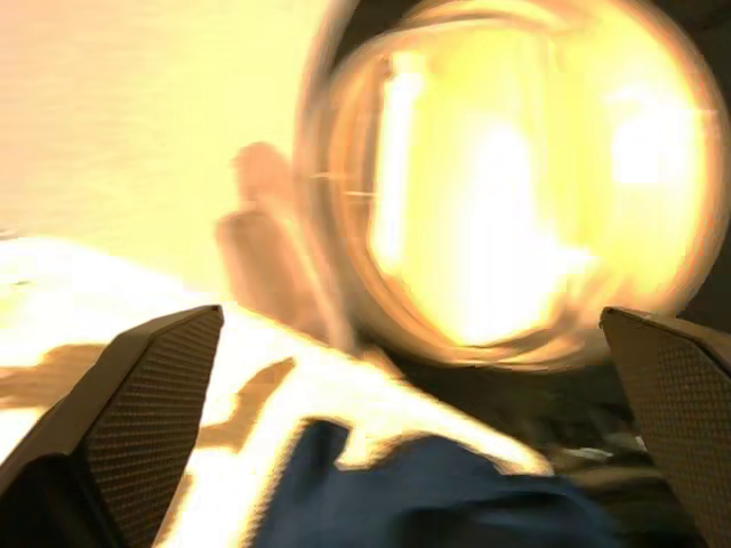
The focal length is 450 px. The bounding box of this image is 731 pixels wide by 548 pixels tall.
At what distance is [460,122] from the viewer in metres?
0.321

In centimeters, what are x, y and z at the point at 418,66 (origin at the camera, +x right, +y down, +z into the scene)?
(4.0, -15.1, 31.9)

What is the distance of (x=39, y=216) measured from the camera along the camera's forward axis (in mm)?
573

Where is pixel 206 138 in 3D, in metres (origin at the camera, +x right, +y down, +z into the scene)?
(-0.261, -0.233, 0.744)

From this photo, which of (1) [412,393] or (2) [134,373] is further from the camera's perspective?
(1) [412,393]

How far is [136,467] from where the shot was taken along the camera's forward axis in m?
0.073

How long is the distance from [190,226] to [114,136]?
0.172 metres

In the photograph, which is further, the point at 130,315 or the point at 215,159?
the point at 215,159

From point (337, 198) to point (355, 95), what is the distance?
0.259ft

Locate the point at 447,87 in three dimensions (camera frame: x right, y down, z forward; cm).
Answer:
(6.1, -13.7, 32.0)

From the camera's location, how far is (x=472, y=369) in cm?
41.5

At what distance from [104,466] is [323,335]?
0.607 m

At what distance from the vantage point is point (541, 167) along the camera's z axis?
304 mm

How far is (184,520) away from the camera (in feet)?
0.891

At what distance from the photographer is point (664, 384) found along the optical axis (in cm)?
9.3

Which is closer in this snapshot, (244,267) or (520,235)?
(520,235)

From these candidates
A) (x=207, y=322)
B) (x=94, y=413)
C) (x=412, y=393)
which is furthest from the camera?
(x=412, y=393)

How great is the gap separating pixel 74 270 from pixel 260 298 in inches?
18.51

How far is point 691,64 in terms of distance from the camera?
0.249 m

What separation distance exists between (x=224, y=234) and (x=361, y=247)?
409 mm

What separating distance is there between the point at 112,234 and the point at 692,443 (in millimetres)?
674

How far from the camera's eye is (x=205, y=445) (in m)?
0.291

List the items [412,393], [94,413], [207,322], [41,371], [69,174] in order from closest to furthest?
[94,413]
[207,322]
[41,371]
[412,393]
[69,174]
